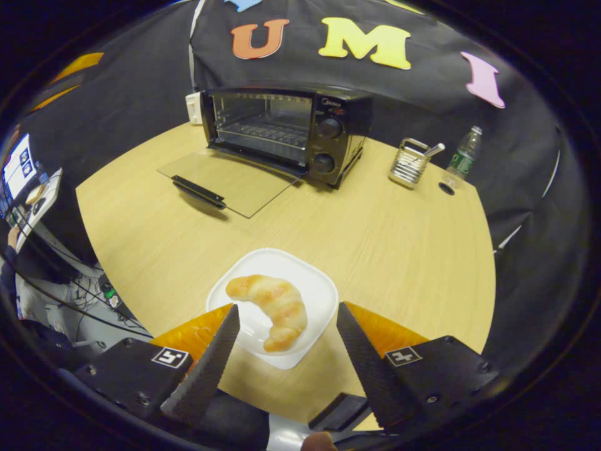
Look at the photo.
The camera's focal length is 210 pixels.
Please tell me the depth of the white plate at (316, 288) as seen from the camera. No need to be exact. 25 centimeters
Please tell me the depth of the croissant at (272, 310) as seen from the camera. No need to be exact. 21 centimeters
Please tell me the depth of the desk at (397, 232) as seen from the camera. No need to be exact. 33 centimeters
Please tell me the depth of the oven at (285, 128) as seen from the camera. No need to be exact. 48 centimeters
